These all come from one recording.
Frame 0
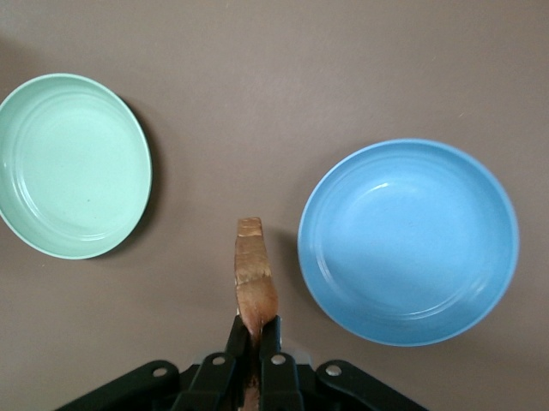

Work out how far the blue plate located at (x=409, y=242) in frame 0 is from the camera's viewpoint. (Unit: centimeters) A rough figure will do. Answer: about 32 cm
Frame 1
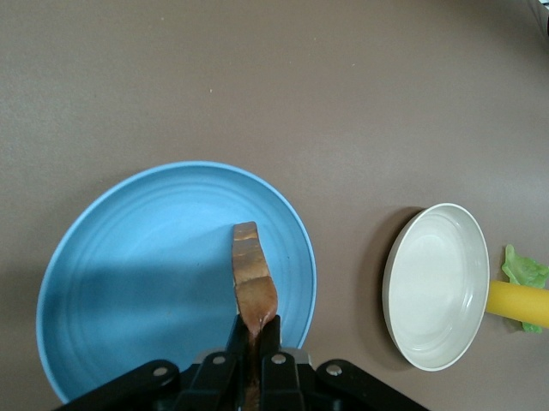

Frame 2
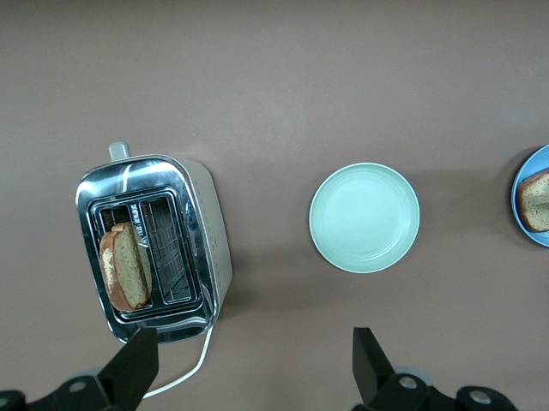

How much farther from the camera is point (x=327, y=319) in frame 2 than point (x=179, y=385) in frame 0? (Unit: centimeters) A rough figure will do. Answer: 52 cm
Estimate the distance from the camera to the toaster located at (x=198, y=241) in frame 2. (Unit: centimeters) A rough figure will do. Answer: about 43 cm
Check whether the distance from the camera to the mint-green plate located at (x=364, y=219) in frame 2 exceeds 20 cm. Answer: yes
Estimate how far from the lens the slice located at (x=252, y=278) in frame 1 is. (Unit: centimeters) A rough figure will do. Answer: about 16 cm
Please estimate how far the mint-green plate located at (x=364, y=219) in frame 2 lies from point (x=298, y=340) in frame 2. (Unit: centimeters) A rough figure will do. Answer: about 26 cm
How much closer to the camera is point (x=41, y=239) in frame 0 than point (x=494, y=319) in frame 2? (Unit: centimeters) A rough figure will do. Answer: 26 cm
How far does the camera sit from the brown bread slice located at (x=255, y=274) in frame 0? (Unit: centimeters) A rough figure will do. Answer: about 16 cm
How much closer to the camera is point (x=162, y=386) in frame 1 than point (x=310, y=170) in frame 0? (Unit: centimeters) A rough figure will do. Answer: 23 cm
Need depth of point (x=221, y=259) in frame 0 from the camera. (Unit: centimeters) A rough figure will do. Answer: about 36 cm
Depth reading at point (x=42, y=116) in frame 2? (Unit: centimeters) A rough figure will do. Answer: about 58 cm
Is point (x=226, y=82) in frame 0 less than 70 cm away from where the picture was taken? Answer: yes
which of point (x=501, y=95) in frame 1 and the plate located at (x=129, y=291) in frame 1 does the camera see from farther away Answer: point (x=501, y=95) in frame 1
